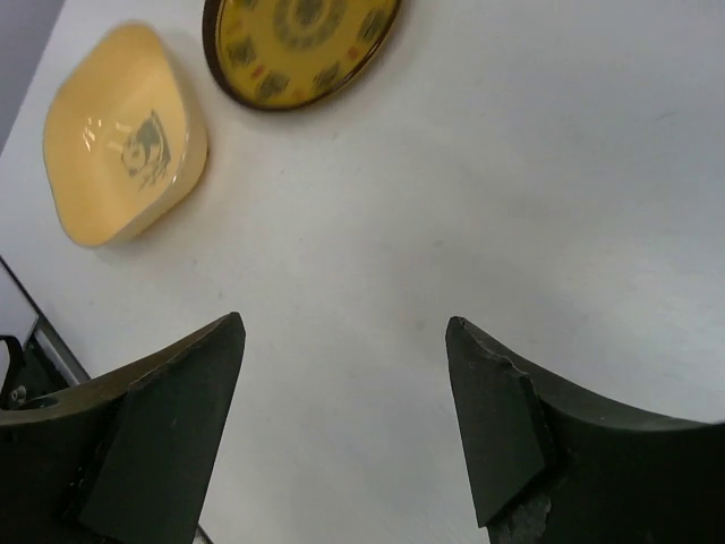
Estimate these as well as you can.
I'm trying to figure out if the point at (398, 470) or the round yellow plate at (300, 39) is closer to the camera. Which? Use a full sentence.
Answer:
Between the point at (398, 470) and the round yellow plate at (300, 39), the lens is nearest to the point at (398, 470).
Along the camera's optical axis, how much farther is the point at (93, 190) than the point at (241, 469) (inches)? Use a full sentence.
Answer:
In this image, the point at (93, 190) is behind the point at (241, 469) by roughly 2.6 in.
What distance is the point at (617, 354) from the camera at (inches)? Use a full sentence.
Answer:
In this image, the depth of the point at (617, 354) is roughly 7.6 in.
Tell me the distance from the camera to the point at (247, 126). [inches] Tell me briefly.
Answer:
The depth of the point at (247, 126) is 11.6 in.
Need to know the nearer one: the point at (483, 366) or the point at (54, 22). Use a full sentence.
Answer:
The point at (483, 366) and the point at (54, 22) differ in depth, and the closer of them is the point at (483, 366).
